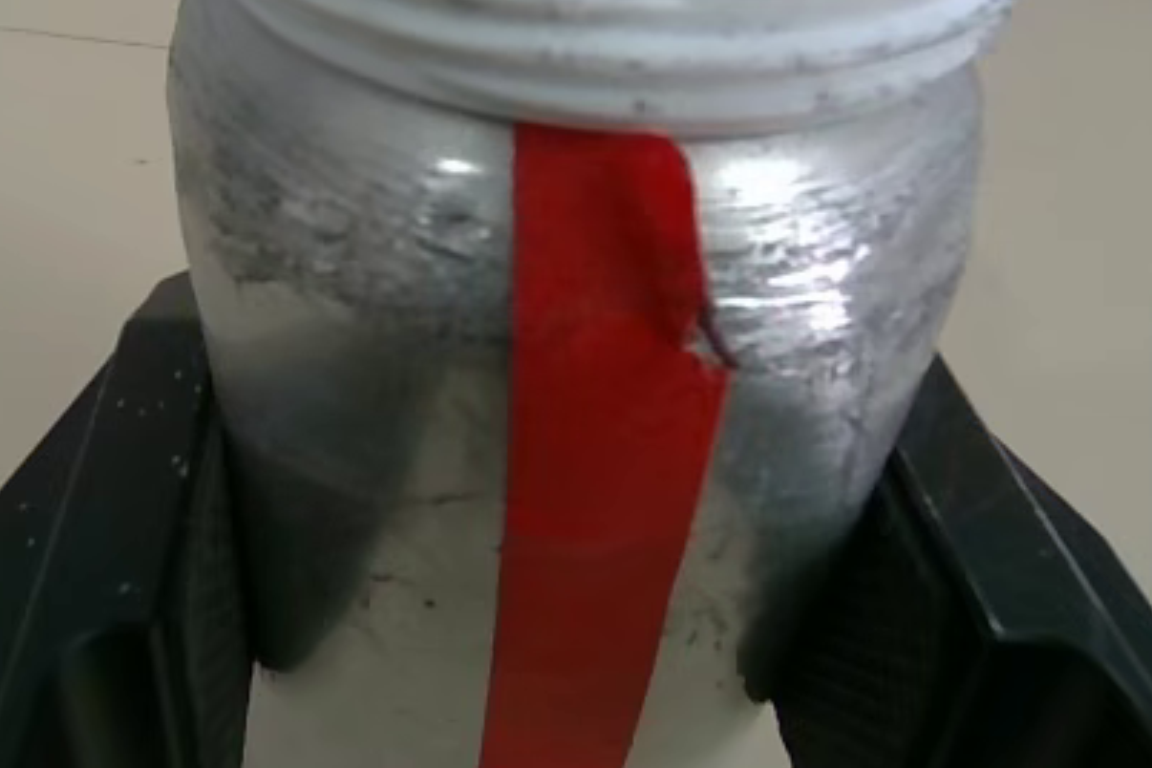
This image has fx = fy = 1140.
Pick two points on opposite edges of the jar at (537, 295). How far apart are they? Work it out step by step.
Physical size ≈ 4.1 cm
Endpoints: (194, 283), (944, 311)
Size in pixels = √((944 − 194)² + (311 − 283)²) = 751 px
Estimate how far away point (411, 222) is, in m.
0.054
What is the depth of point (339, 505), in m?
0.062
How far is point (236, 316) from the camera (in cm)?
6.1
